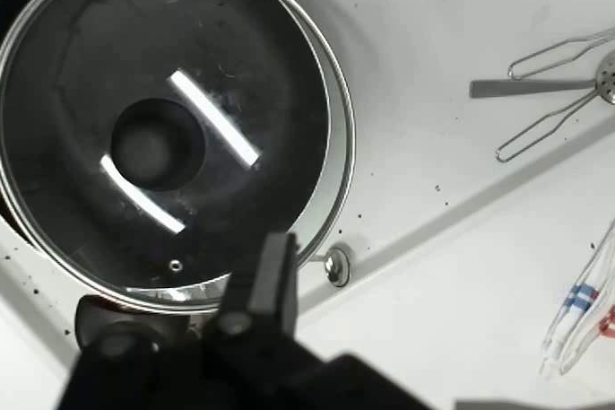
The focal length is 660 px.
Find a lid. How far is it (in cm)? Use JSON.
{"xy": [160, 107], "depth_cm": 39.0}
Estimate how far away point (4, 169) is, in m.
0.472
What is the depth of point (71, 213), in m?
0.505
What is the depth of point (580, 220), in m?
0.604
